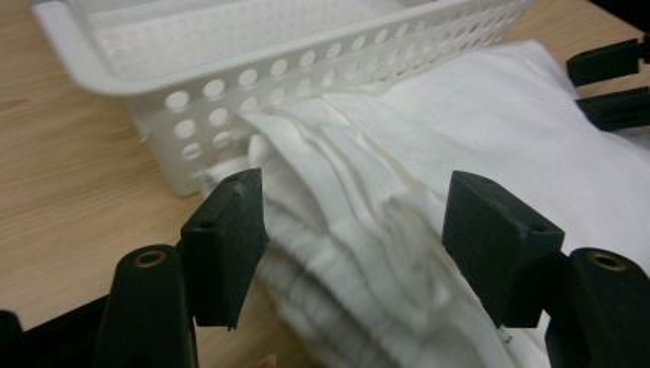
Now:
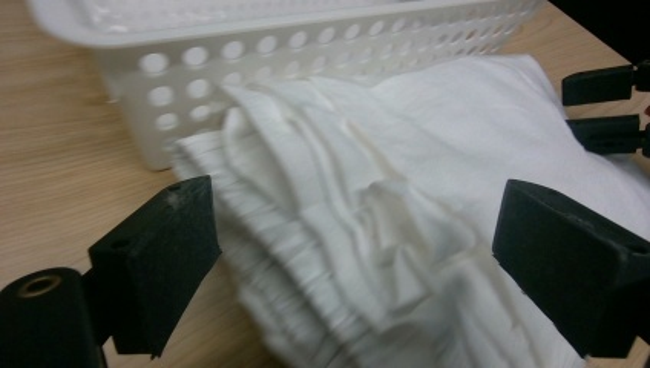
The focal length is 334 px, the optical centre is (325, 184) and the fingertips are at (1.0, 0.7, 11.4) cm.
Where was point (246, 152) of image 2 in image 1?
[270, 175]
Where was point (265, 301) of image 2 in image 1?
[306, 315]
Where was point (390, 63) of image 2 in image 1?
[397, 67]
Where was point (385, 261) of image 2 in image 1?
[415, 266]
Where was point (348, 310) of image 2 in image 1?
[387, 316]
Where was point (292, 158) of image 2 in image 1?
[315, 176]
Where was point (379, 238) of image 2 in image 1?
[406, 244]
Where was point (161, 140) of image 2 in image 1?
[188, 168]
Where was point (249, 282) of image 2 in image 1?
[288, 299]
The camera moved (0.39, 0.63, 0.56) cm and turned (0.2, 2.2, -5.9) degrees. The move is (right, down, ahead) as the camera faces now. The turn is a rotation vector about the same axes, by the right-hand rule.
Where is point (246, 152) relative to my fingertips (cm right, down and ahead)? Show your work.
Match in image 1: (270, 175)
Lens distortion: small
With the camera's turn undone = (270, 175) rotated by (-0.2, -2.2, 5.9) degrees = (258, 170)
Shift in y = 170 − 152 = 18 px
Pixels from centre = 170 − 184 = -14 px
Depth = (focal length × move down − pixels from centre × move ahead) ÷ shift = (334 × 0.63 − (-14) × 0.56) ÷ 18 = (210.42 − (-7.84)) ÷ 18 = 218.26 ÷ 18 = 12.1 cm
Right of the camera = (x − centre x) × depth ÷ focal length = (246 − 325) × 12.1 ÷ 334 = -2.9 cm
Down from the camera = (y − centre y) × depth ÷ focal length = (152 − 184) × 12.1 ÷ 334 = -1.2 cm
Offset = (right, down, depth) − fingertips = (-2.9, -1.2, 12.1) − (1.0, 0.7, 11.4) = (-3.9, -1.9, 0.7) cm
Between the fingers? maybe
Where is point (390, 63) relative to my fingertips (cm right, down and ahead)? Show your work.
Match in image 1: (397, 67)
Lens distortion: small
With the camera's turn undone = (397, 67) rotated by (-0.2, -2.2, 5.9) degrees = (395, 77)
Shift in y = 77 − 63 = 14 px
Pixels from centre = 77 − 184 = -107 px
Depth = (focal length × move down − pixels from centre × move ahead) ÷ shift = (334 × 0.63 − (-107) × 0.56) ÷ 14 = (210.42 − (-59.92)) ÷ 14 = 270.34 ÷ 14 = 19.3 cm
Right of the camera = (x − centre x) × depth ÷ focal length = (390 − 325) × 19.3 ÷ 334 = 3.8 cm
Down from the camera = (y − centre y) × depth ÷ focal length = (63 − 184) × 19.3 ÷ 334 = -7.0 cm
Offset = (right, down, depth) − fingertips = (3.8, -7.0, 19.3) − (1.0, 0.7, 11.4) = (2.8, -7.7, 7.9) cm
Between the fingers? no
